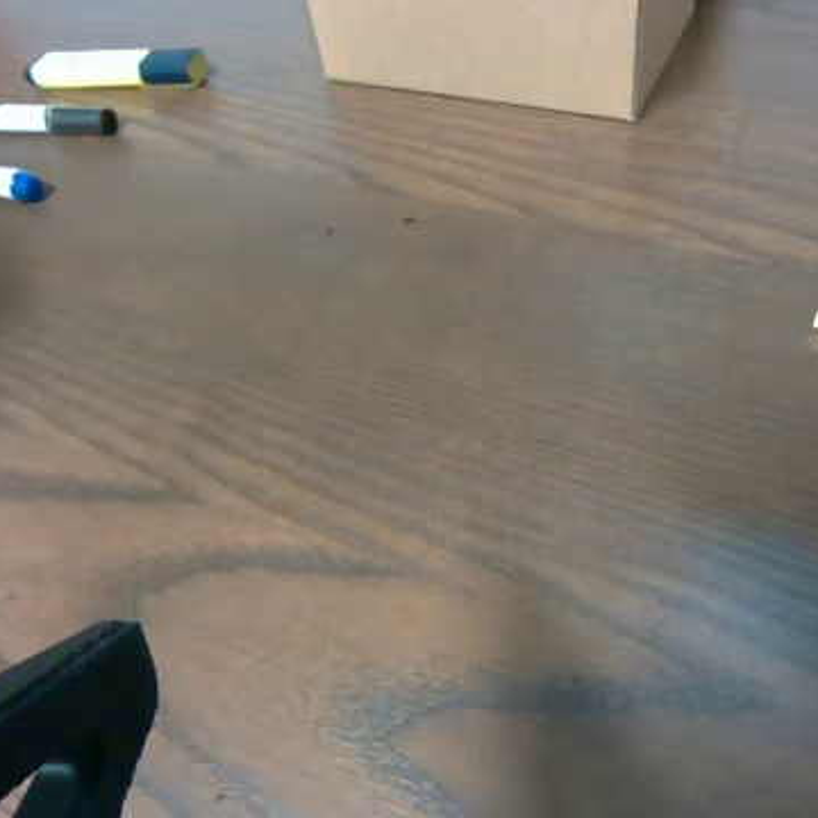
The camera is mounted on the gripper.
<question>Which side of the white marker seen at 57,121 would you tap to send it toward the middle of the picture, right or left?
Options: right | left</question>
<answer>left</answer>
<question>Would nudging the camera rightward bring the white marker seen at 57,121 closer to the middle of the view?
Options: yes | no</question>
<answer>no</answer>
